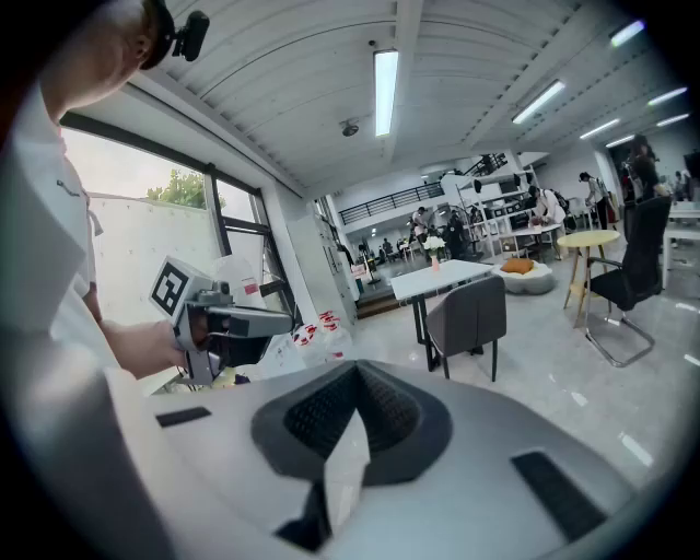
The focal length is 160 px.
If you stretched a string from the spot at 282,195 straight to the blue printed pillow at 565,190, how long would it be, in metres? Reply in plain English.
I can't find the blue printed pillow in this picture.

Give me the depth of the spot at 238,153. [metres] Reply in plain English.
Roughly 1.37 m from the viewpoint.

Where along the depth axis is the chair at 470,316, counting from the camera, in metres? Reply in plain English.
About 0.67 m from the camera.

